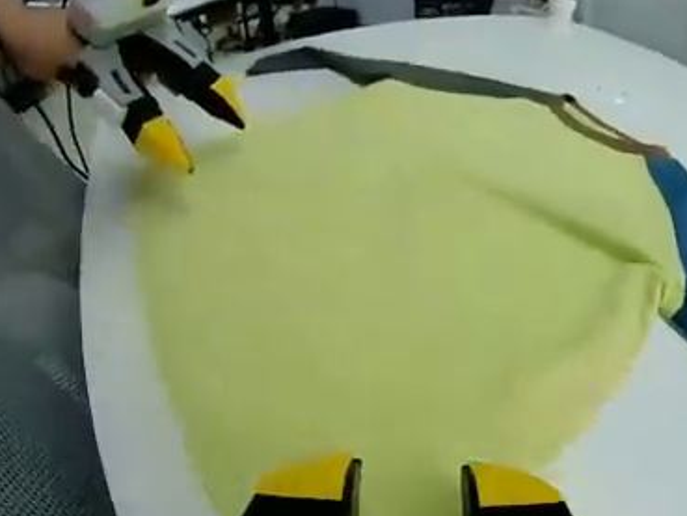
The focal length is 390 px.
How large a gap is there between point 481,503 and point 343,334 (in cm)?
10.8

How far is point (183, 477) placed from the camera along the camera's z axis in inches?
5.34

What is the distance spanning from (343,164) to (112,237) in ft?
0.61

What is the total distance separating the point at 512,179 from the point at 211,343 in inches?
8.56

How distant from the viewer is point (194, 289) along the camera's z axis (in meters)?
0.21

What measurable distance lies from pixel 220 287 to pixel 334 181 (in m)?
0.11

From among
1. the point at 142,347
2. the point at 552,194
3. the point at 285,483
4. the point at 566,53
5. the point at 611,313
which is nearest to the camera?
the point at 285,483

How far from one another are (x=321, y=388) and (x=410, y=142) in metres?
0.21

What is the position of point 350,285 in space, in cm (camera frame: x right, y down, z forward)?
(0.4, 1.4, 19.9)

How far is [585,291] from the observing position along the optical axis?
0.18 metres

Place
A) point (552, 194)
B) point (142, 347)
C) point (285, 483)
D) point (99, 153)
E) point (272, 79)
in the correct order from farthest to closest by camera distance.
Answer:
1. point (272, 79)
2. point (99, 153)
3. point (552, 194)
4. point (142, 347)
5. point (285, 483)

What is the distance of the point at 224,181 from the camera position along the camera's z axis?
291 mm

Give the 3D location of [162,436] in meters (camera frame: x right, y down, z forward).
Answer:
(-0.083, 0.077, 0.150)

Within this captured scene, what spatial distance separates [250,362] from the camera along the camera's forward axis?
173 millimetres

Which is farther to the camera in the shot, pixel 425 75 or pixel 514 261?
pixel 425 75

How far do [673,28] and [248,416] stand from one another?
1.50 m

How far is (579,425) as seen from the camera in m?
0.13

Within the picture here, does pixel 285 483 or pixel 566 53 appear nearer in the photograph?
pixel 285 483

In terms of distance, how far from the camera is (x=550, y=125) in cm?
31.2

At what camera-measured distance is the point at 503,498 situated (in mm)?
77

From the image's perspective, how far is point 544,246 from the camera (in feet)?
0.67

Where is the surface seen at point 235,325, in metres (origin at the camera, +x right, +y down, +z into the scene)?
(-0.054, 0.032, 0.190)
